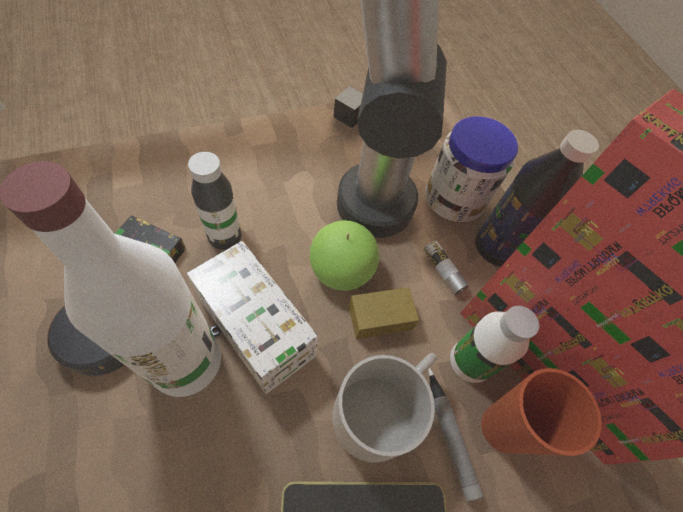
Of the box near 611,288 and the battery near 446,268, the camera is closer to the box.
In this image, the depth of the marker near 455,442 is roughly forty-three centimetres.
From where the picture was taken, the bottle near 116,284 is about twenty-six centimetres away.
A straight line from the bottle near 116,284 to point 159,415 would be twenty-three centimetres long.
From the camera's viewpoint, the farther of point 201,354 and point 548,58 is point 548,58.
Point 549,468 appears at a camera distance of forty-four centimetres.
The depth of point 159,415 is forty-three centimetres.
